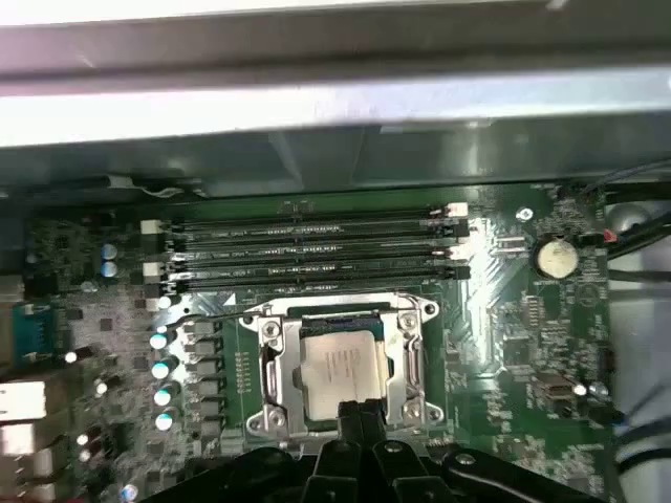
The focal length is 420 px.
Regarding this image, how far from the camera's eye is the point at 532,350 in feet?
0.685

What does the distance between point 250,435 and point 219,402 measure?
0.073 ft

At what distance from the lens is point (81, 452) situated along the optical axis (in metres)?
0.204

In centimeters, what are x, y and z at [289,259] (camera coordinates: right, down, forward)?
(-2.1, 0.2, 20.5)

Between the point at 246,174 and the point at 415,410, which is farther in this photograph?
the point at 415,410

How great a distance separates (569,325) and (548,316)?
1.2cm

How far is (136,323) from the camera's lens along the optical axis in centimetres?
20.7

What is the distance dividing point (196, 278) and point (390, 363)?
0.340ft

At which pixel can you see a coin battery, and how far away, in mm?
(555, 255), 202 mm

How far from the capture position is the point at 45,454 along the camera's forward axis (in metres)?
0.198

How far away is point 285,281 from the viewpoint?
0.206 meters

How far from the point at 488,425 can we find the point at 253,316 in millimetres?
131

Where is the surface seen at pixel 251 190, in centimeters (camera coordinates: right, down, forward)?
(-3.9, -3.1, 19.7)

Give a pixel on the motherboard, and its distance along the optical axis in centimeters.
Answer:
(524, 347), 20.9 centimeters

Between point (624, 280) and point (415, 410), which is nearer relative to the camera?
point (415, 410)

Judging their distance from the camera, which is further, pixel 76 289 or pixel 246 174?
pixel 76 289

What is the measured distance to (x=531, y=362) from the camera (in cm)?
20.9

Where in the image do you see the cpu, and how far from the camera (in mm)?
[345,363], 200 mm

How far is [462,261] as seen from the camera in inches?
7.55

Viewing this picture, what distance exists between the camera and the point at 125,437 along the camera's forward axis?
208 mm
